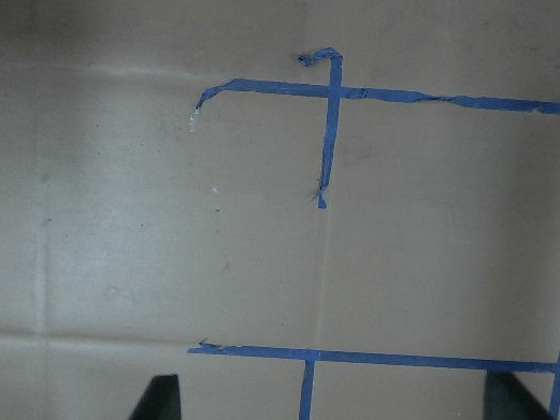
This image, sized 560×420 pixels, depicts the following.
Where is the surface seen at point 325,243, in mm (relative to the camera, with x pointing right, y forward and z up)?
(40, 446, -30)

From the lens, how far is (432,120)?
427 millimetres

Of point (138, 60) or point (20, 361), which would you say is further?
point (20, 361)

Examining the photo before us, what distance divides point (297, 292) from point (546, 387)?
0.850 feet

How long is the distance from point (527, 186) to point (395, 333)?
0.584 feet

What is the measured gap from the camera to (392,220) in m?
0.44

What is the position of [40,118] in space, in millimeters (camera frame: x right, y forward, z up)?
(-203, 426, 77)

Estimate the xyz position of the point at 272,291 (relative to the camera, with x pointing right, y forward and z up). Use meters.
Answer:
(-0.007, 0.454, -0.074)

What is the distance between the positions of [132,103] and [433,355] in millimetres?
354

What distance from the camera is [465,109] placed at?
425 millimetres

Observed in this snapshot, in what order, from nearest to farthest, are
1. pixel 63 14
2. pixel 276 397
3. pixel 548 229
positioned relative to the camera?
pixel 63 14, pixel 548 229, pixel 276 397

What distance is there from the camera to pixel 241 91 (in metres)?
0.42

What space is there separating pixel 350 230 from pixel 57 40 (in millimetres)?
295

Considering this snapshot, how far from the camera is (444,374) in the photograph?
0.47m

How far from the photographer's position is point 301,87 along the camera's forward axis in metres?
0.42

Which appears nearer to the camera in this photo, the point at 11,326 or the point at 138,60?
the point at 138,60

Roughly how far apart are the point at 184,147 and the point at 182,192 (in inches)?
1.55

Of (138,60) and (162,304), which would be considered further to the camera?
(162,304)

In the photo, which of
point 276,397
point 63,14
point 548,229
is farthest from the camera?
point 276,397

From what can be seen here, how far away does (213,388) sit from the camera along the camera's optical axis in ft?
1.55

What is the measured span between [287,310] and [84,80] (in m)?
0.27

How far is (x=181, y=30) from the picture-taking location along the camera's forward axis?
16.26 inches

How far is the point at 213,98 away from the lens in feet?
1.39
